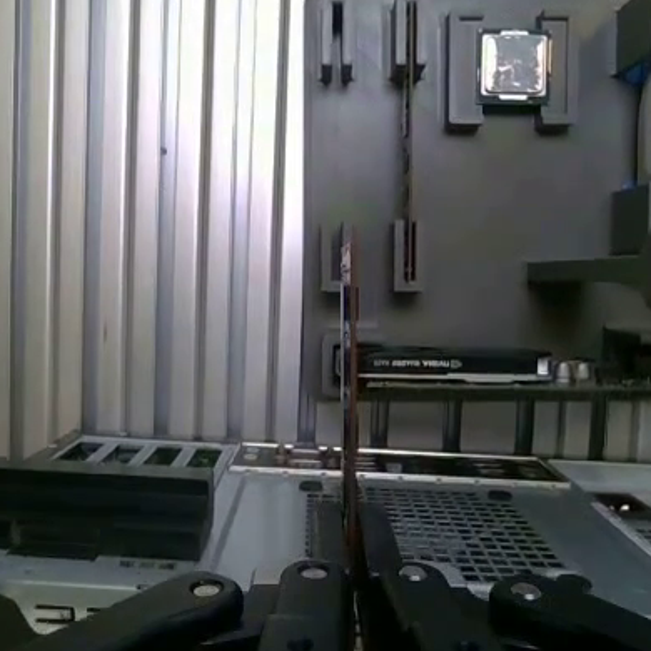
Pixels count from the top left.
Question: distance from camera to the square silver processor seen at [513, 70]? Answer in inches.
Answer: 12.8

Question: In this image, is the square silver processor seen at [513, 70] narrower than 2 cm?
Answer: No.

